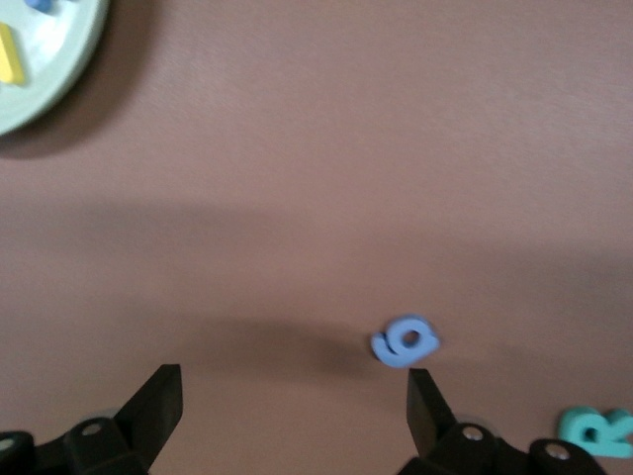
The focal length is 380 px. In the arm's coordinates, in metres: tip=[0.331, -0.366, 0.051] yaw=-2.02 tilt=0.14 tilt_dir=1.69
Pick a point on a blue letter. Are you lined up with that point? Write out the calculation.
Blue letter: pixel (405, 342)
Where the gripper would land: (314, 331)
Error right in the picture ≈ 0.052 m
Error up in the picture ≈ -0.005 m
Picture right, in the arm's axes = (cos(yaw), sin(yaw)) = (cos(-2.02), sin(-2.02)) = (-0.434, -0.901)
Picture up, in the arm's axes = (-sin(yaw), cos(yaw)) = (0.901, -0.434)
Move = error right × picture right + error up × picture up = 0.052 × (-0.434, -0.901) + (-0.005) × (0.901, -0.434) = (-0.027, -0.045) m
Goal = tip + move = (0.331, -0.366) + (-0.027, -0.045) = (0.304, -0.411) m
Distance to move = √((-0.027)² + (-0.045)²) = 0.052 m
Lined up (within 0.02 m)? 0.052 ≥ 0.02, so no
